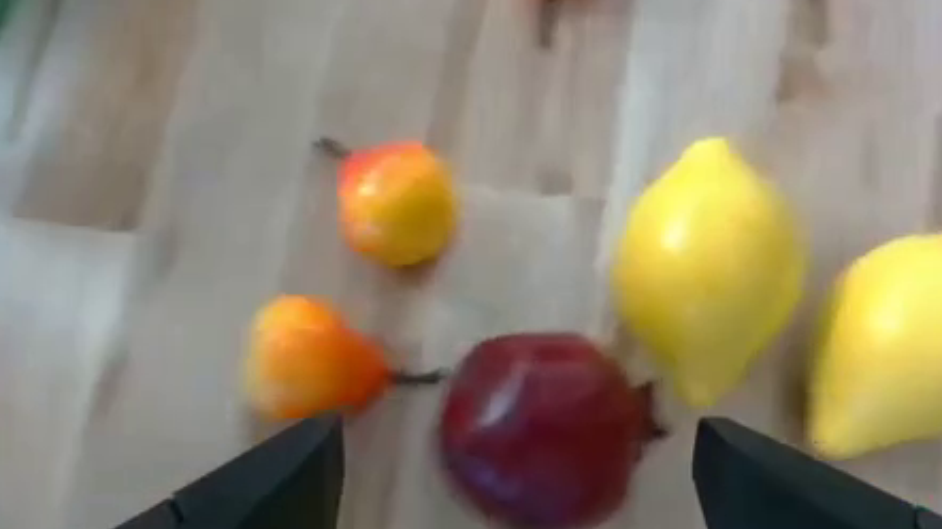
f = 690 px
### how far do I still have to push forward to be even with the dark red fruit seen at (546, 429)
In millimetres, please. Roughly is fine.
24 mm

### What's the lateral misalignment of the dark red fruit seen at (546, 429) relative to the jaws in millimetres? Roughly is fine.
Right: 7 mm

